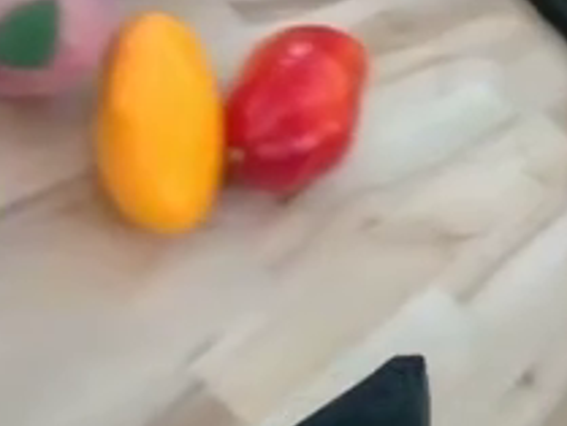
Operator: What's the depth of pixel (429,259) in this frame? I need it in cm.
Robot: Roughly 48.3cm.
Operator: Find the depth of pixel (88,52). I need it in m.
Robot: Roughly 0.389m.
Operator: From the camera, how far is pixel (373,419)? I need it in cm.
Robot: Roughly 8.5cm.
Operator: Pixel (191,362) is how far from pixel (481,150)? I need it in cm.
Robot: Roughly 26.7cm.
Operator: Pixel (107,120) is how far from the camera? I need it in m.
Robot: Roughly 0.393m.
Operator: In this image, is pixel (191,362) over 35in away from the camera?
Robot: Nope.
